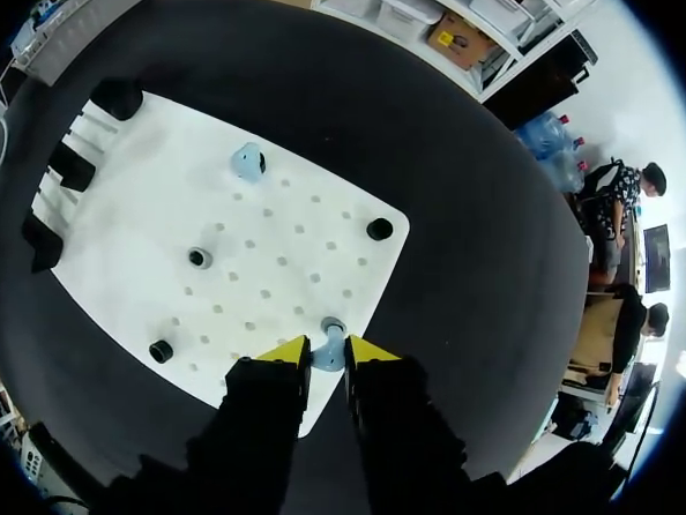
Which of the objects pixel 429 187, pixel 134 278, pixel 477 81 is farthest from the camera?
pixel 477 81

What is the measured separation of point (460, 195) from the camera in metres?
0.171

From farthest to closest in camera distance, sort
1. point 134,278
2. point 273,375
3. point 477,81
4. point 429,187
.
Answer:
1. point 477,81
2. point 429,187
3. point 134,278
4. point 273,375

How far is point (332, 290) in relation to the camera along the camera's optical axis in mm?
133

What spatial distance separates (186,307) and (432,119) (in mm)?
225

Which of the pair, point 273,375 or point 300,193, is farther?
point 300,193

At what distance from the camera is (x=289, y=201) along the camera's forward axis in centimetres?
13.1

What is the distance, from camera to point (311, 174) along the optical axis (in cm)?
13.5

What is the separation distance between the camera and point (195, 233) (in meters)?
0.116

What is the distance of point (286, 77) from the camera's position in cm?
14.5

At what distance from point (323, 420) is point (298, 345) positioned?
0.267 feet

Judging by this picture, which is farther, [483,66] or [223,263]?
[483,66]

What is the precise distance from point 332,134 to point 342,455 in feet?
0.740

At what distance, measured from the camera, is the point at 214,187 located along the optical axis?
120 millimetres

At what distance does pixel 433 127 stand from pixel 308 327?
0.585ft

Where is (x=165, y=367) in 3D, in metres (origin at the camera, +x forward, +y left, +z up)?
(0.104, 0.103, -0.066)

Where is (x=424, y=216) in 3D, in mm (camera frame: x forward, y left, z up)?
(161, -56, 28)

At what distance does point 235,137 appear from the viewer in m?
0.125

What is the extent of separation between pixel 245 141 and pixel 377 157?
0.087m

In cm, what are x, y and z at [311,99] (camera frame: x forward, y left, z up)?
(14.9, 2.2, 11.3)

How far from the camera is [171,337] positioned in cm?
10.8

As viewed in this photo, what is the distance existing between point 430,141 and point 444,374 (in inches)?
7.06

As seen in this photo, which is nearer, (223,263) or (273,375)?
(273,375)
